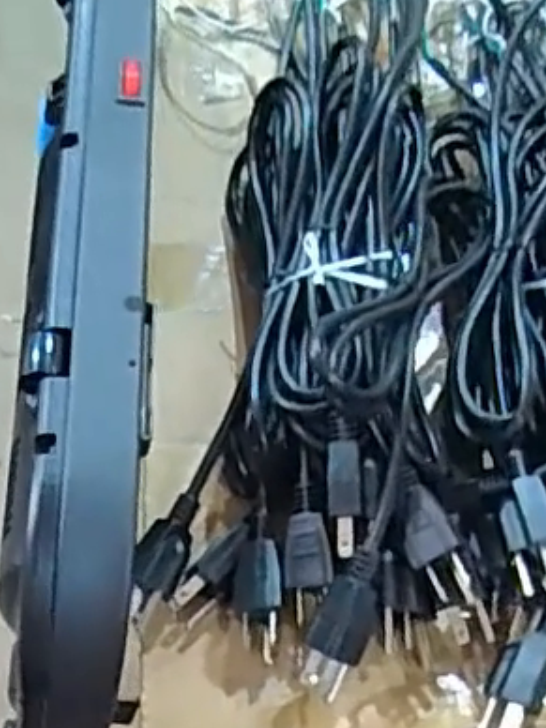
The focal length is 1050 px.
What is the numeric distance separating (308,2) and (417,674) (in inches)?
17.23

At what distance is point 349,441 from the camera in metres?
0.472

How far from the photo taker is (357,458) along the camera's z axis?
470 millimetres

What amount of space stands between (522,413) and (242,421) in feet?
0.435

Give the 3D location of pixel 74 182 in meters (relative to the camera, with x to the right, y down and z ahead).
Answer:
(-0.090, -0.080, 0.488)

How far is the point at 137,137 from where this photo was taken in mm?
504

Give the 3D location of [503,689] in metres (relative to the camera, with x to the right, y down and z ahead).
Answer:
(0.103, 0.145, 0.456)

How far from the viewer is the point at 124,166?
1.617ft

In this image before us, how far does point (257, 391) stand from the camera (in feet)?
1.691

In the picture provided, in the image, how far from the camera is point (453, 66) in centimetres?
72.2

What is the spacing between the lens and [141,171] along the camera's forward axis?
1.609 ft

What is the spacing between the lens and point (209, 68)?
694mm

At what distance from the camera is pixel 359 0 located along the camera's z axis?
71.0cm

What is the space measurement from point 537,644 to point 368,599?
82 millimetres

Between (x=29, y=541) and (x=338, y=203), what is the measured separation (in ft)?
0.812

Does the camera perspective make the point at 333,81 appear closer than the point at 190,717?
No

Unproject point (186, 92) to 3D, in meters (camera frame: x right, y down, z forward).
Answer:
(-0.055, -0.167, 0.691)

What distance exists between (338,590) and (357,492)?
4.4 centimetres

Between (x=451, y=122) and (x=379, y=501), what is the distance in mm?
280
